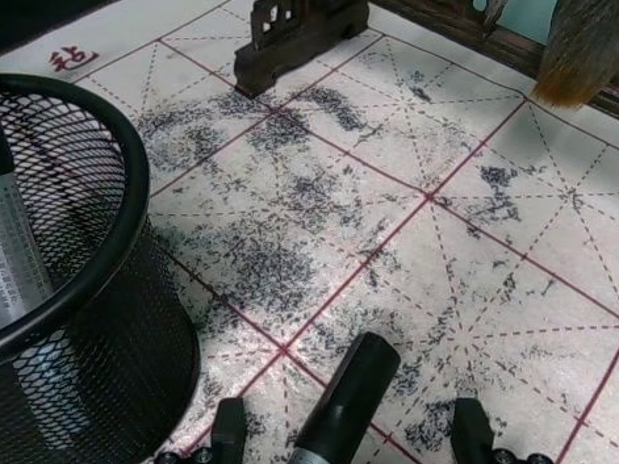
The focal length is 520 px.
viewer distance to pixel (99,118) (m): 0.134
pixel (90,8) depth (from camera) (m): 0.334
Euclidean pixel (452,200)–pixel (605,391) (m): 0.100
farthest of pixel (605,391) and pixel (452,200): pixel (452,200)
distance from camera to pixel (359,440) (m): 0.162
